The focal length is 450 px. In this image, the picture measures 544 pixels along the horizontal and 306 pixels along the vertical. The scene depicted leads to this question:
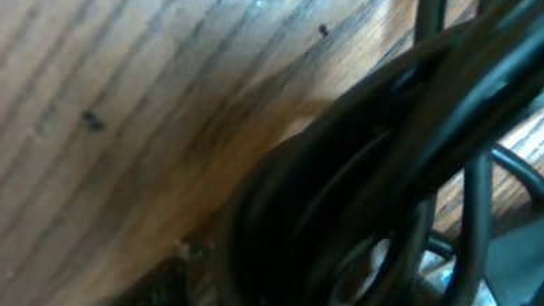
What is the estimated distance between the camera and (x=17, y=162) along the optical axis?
9.6 cm

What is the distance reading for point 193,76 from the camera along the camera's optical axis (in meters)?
0.09

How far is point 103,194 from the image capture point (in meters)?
0.10

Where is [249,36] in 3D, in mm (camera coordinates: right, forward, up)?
(-5, 91, 24)

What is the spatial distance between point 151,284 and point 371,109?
0.162ft

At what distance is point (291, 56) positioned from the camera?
93mm

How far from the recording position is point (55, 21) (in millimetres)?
90

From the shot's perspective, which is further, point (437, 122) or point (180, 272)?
point (180, 272)

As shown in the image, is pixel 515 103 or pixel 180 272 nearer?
pixel 515 103

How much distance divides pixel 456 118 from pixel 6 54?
8.7cm

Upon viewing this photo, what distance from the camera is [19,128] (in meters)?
0.09

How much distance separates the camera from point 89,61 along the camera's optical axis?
0.09 metres

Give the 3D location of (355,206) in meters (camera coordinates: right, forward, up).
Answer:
(0.014, 0.078, -0.009)

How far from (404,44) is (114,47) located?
6.0 cm

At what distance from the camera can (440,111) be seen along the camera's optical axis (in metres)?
0.07

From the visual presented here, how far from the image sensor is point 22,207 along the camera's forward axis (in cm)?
9.8

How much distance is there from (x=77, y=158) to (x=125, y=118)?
13 millimetres

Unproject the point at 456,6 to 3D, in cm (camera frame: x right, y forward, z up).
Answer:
(3.9, 9.1, 3.1)

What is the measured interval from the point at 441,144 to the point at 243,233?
3.6 cm

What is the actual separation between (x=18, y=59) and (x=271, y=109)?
0.171 ft

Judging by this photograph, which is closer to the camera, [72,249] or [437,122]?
[437,122]
